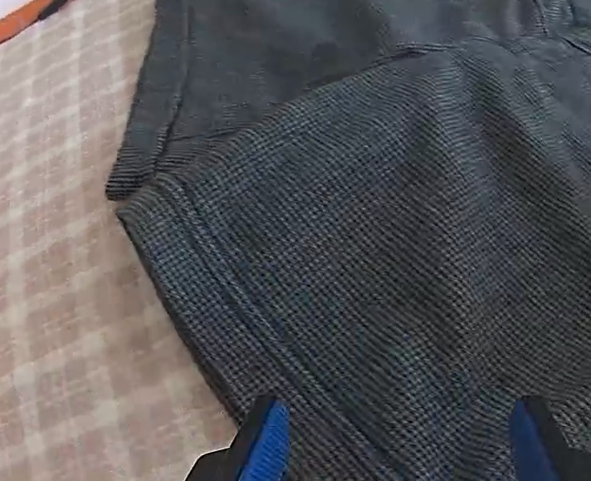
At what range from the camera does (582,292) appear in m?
0.191

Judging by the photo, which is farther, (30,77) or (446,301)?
(30,77)

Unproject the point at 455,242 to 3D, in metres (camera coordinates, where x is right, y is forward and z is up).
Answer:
(0.066, 0.206, -0.001)

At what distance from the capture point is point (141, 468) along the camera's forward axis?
205 millimetres

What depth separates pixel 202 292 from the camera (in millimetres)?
216

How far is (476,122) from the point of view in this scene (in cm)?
24.4

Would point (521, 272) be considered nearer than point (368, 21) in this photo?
Yes

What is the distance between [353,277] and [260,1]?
0.810 feet

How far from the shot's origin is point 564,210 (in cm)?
21.4

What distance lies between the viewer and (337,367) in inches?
7.62

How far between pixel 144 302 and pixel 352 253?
110 millimetres

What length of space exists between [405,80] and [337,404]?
169 millimetres

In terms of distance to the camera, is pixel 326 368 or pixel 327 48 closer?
pixel 326 368

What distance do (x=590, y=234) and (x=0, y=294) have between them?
32.3cm

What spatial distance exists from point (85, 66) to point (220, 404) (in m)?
0.310

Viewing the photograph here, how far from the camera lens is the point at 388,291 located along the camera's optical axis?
0.202m

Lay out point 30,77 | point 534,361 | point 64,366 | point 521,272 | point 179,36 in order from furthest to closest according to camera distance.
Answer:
point 30,77 → point 179,36 → point 64,366 → point 521,272 → point 534,361

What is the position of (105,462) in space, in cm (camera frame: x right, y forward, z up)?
(-9.1, 20.9, -9.8)

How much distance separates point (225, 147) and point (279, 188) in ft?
0.138

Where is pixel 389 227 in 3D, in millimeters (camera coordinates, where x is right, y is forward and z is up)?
(40, 215, 6)

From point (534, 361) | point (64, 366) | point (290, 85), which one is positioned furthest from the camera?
point (290, 85)

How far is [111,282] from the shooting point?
0.856 feet

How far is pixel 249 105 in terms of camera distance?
29.4 centimetres
